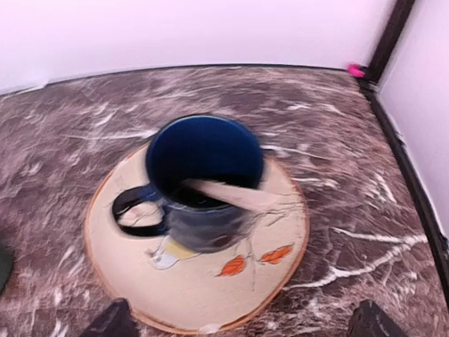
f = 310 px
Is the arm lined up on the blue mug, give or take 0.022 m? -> No
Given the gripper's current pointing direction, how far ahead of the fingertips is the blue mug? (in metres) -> 0.183 m
